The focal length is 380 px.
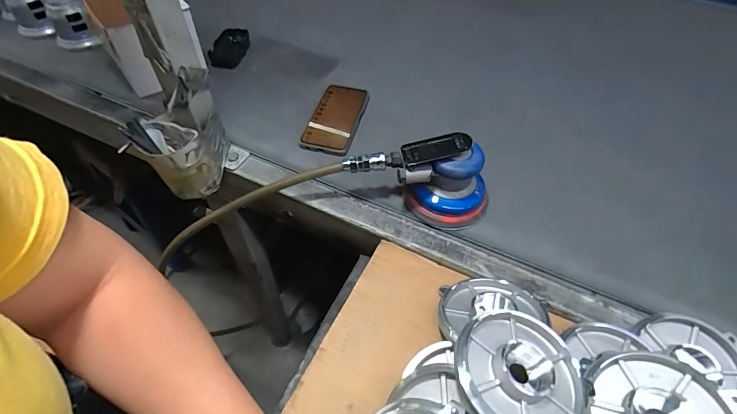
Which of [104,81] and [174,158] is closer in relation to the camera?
[174,158]

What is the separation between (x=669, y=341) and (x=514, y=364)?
0.681ft

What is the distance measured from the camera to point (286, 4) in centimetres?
103.6

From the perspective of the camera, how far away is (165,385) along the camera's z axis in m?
0.261

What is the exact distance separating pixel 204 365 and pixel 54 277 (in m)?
0.113

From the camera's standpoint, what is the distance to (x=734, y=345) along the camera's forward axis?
397mm

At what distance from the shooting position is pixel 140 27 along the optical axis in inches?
16.59

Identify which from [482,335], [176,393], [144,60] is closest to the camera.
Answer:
[176,393]

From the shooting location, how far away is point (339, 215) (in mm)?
515

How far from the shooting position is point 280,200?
550mm

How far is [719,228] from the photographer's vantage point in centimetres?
52.3

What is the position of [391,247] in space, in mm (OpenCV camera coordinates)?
(29, 52, 487)

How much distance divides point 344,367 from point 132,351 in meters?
0.205

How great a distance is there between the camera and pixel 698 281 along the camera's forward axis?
1.718 feet

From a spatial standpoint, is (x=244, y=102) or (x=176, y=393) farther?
(x=244, y=102)

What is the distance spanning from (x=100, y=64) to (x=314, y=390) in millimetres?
748

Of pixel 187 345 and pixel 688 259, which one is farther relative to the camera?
pixel 688 259

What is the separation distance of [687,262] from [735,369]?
18.1cm

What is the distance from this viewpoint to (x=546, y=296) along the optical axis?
17.65 inches

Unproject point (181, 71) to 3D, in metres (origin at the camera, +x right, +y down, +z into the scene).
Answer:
(-0.227, -0.164, 0.462)

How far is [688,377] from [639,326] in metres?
0.088

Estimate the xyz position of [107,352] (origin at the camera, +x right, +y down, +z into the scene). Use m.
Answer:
(-0.171, 0.096, 0.250)

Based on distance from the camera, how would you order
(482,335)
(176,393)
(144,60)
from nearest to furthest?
(176,393) → (482,335) → (144,60)
